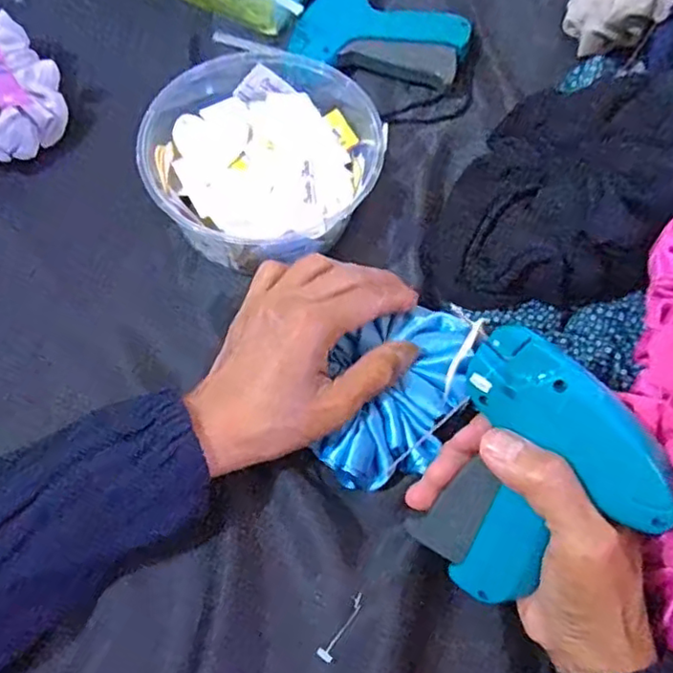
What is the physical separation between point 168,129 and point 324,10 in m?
0.18

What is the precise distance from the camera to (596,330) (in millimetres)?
371

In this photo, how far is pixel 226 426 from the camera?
300mm

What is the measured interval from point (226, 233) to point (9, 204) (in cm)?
17.4

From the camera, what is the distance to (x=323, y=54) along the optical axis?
1.566 ft

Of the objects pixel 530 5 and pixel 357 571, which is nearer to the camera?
pixel 357 571

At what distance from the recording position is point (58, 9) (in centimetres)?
51.7

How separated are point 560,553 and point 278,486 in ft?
0.49

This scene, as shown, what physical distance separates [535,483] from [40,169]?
1.286 feet

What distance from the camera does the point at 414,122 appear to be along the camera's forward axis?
476mm

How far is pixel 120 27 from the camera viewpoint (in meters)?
0.51

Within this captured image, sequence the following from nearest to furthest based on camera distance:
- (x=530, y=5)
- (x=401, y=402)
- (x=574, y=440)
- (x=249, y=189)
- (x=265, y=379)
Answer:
(x=574, y=440) → (x=265, y=379) → (x=401, y=402) → (x=249, y=189) → (x=530, y=5)

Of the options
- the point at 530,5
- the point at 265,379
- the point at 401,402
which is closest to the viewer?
the point at 265,379

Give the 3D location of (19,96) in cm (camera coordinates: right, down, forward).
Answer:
(-21.2, -15.7, 41.5)

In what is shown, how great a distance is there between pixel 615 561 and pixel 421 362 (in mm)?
143

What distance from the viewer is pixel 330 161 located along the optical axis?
15.87 inches

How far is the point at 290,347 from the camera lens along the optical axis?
310 millimetres

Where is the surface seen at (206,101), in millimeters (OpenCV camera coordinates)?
(-85, -147, 412)

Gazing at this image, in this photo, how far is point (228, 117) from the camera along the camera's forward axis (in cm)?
41.5

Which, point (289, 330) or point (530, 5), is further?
point (530, 5)

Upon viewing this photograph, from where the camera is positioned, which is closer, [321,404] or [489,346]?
[489,346]

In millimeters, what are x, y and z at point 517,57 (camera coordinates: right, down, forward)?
(132, -205, 517)

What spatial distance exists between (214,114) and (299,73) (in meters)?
0.06
